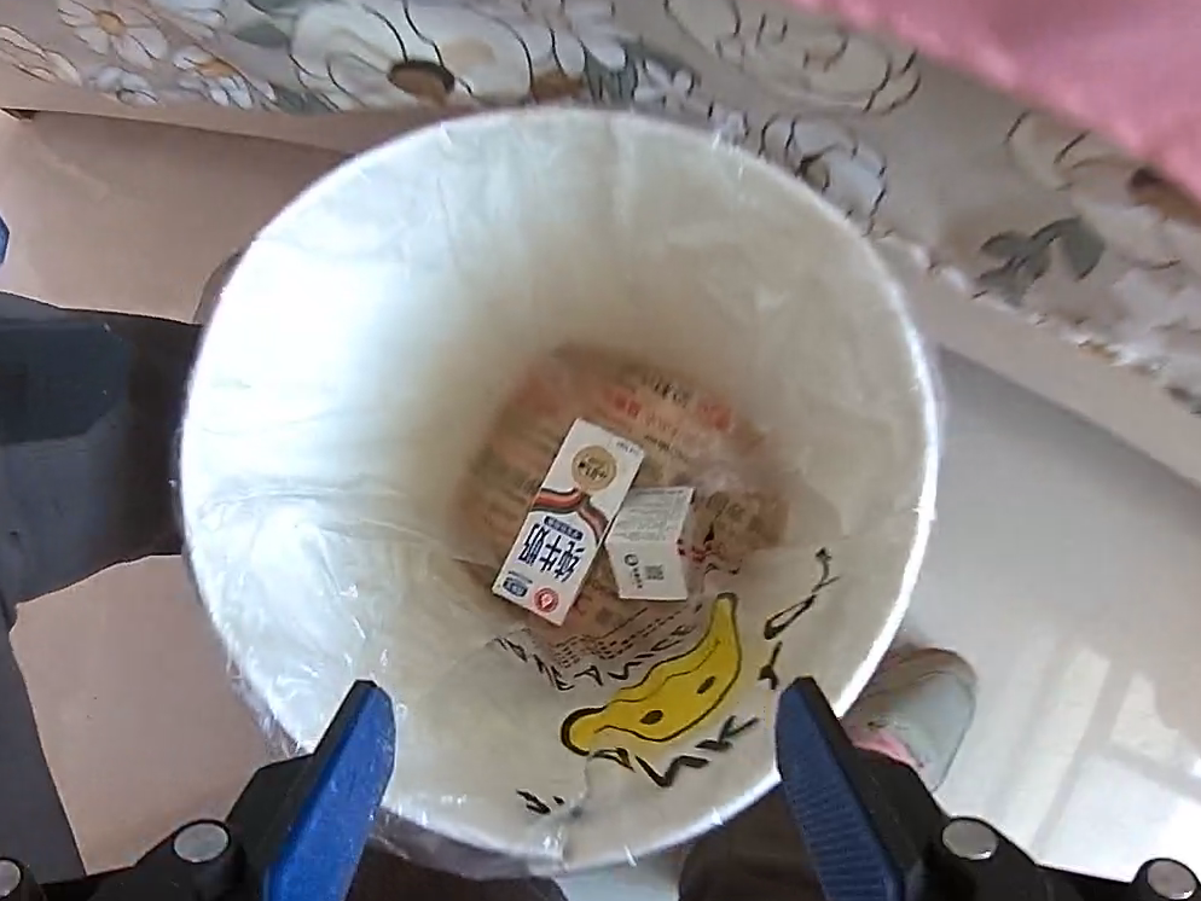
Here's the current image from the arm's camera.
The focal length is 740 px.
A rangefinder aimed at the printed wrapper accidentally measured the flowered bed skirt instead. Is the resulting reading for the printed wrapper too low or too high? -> too low
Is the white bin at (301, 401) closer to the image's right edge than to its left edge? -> no
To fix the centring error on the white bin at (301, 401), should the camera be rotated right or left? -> left
